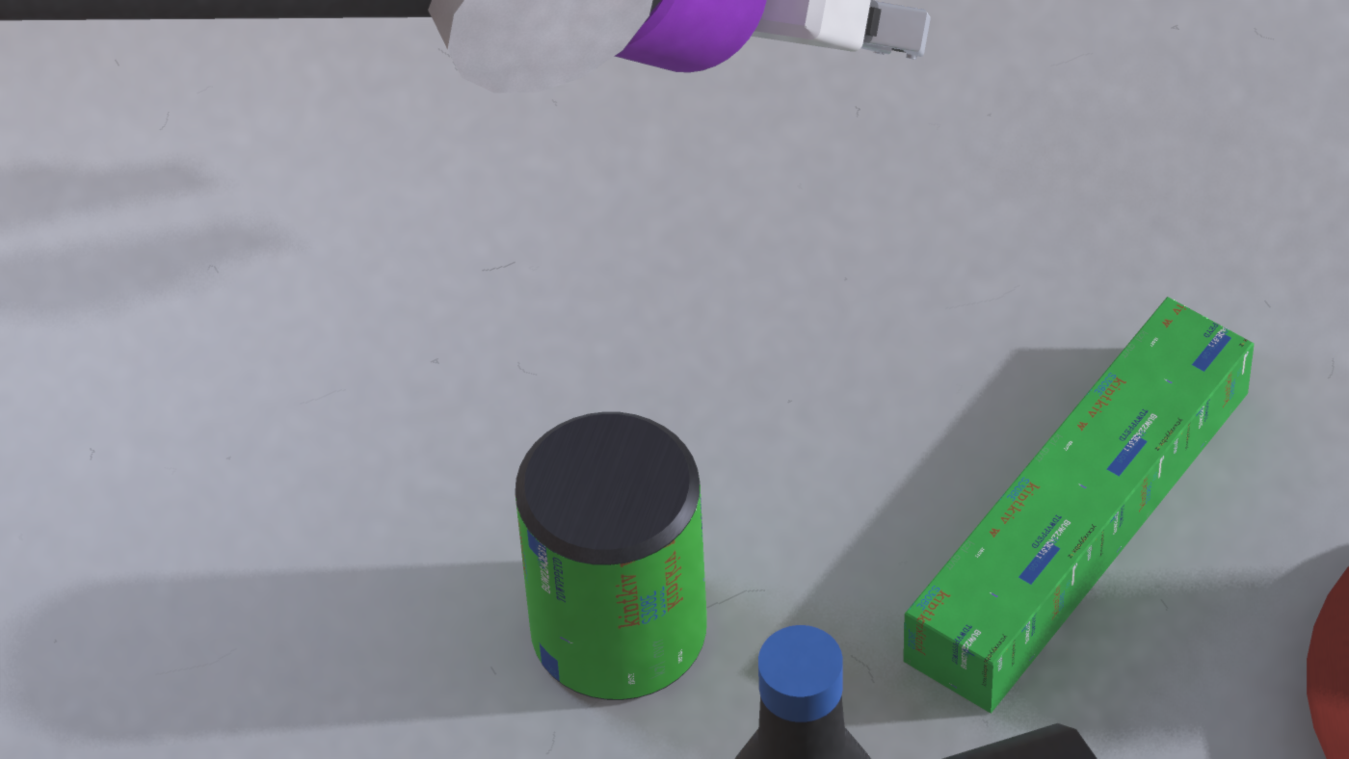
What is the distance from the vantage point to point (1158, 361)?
1.838 metres

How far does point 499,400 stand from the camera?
1.885 metres

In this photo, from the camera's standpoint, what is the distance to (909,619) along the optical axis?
69.65 inches

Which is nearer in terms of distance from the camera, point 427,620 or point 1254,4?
point 427,620

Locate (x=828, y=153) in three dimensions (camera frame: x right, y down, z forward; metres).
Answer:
(0.070, -0.102, 1.960)

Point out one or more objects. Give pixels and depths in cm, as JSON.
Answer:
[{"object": "box", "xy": [1076, 505], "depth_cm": 179.6}]

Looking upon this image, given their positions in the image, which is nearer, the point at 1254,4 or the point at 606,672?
the point at 606,672

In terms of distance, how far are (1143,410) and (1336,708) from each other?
0.509 feet

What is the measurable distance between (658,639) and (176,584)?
219mm

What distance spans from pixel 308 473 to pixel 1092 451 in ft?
1.107

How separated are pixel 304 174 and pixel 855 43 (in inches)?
13.03

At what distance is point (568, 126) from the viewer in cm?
197.4

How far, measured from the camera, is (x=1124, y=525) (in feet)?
5.946

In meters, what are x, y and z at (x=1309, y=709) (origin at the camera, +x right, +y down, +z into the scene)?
(0.257, 0.134, 1.750)

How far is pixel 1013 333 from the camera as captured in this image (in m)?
1.897

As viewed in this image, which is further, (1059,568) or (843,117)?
(843,117)

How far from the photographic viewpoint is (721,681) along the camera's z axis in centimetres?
179.6

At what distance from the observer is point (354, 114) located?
1.983m
